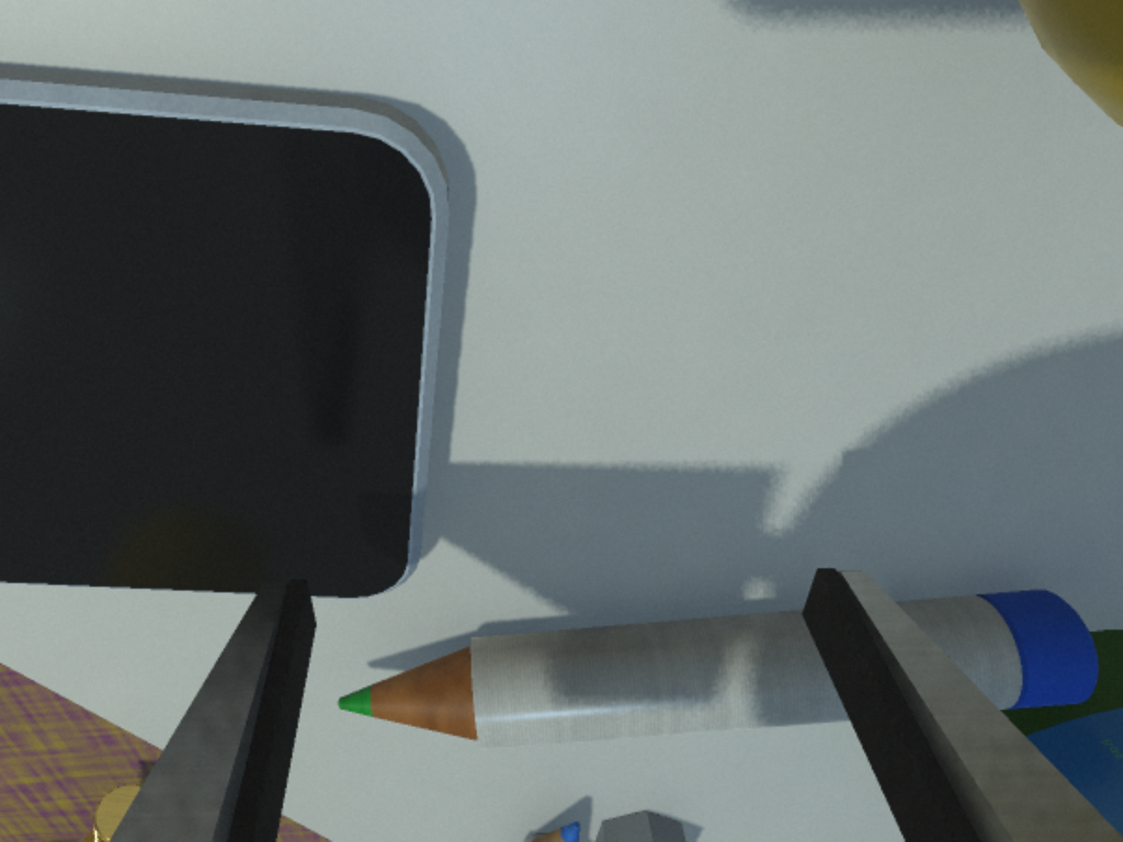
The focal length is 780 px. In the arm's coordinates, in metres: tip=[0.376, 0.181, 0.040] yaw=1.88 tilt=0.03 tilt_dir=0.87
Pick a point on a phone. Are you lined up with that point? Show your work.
Phone: pixel (47, 325)
Where the gripper would land: (538, 458)
Offset right in the image ≈ -0.061 m
Offset up in the image ≈ 0.031 m
Image right, in the arm's axes = (cos(yaw), sin(yaw)) = (cos(1.88), sin(1.88)) = (-0.304, 0.953)
Image up, in the arm's axes = (-sin(yaw), cos(yaw)) = (-0.953, -0.304)
Move = offset right × image right + offset up × image up = -0.061 × (-0.304, 0.953) + 0.031 × (-0.953, -0.304) = (-0.011, -0.068) m
Goal = tip + move = (0.376, 0.181) + (-0.011, -0.068) = (0.365, 0.113) m
Length of the move = √((-0.011)² + (-0.068)²) = 0.069 m
Lined up (within 0.02 m)? 0.069 ≥ 0.02, so no
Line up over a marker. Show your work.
Marker: pixel (717, 673)
Where the gripper would land: (538, 458)
Offset right in the image ≈ 0.029 m
Offset up in the image ≈ -0.034 m
Image right, in the arm's axes = (cos(yaw), sin(yaw)) = (cos(1.88), sin(1.88)) = (-0.304, 0.953)
Image up, in the arm's axes = (-sin(yaw), cos(yaw)) = (-0.953, -0.304)
Move = offset right × image right + offset up × image up = 0.029 × (-0.304, 0.953) + (-0.034) × (-0.953, -0.304) = (0.024, 0.038) m
Goal = tip + move = (0.376, 0.181) + (0.024, 0.038) = (0.400, 0.219) m
Length of the move = √(0.024² + 0.038²) = 0.045 m
Lined up already (within 0.02 m)? 0.045 ≥ 0.02, so no
